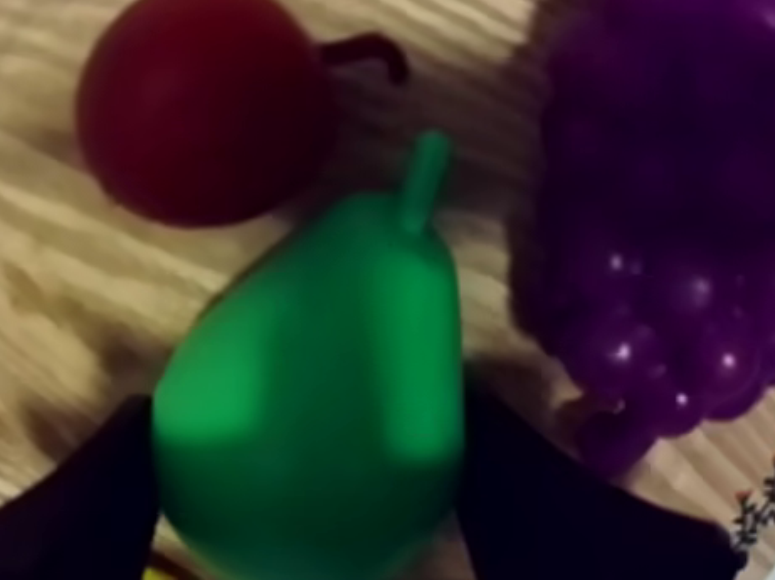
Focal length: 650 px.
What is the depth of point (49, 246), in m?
0.172
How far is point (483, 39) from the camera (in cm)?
13.9
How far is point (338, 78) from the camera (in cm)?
14.7
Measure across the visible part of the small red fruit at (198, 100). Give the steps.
Actual size ≈ 4.8 cm
Opposite edges: (92, 57), (327, 153)
Apparent size = √((327 - 92)² + (153 - 57)²) = 254 px
